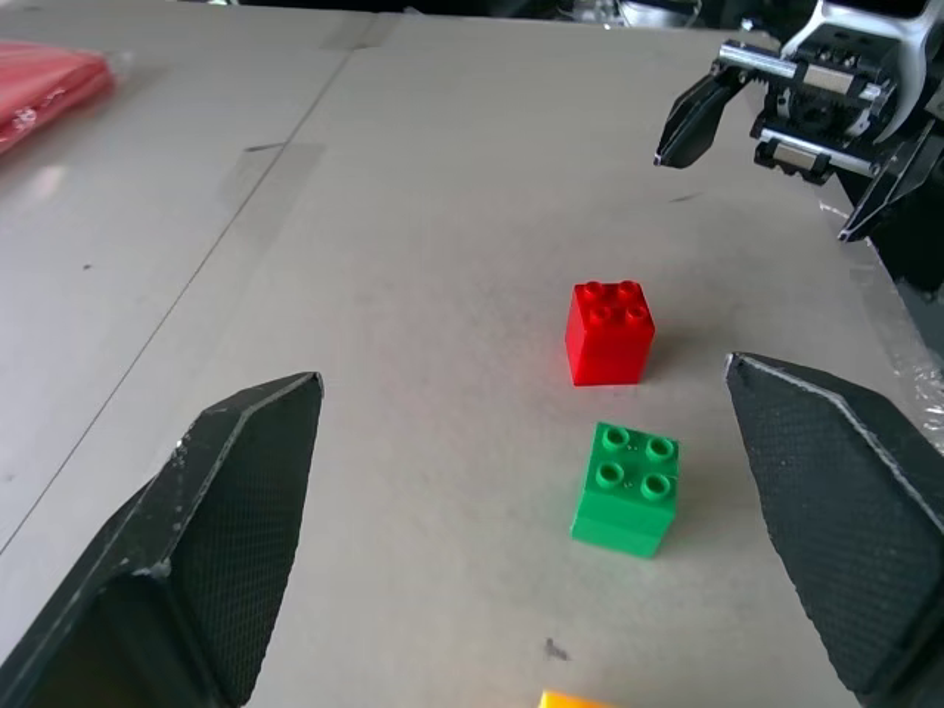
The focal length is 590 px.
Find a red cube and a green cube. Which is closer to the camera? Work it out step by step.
Red cube: at (611, 331), depth ~ 24.8 cm
Green cube: at (624, 515), depth ~ 19.9 cm
Depths: 19.9 < 24.8
Closer to the camera: green cube
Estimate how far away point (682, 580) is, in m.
0.207
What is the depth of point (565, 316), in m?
0.302
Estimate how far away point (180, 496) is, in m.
0.063
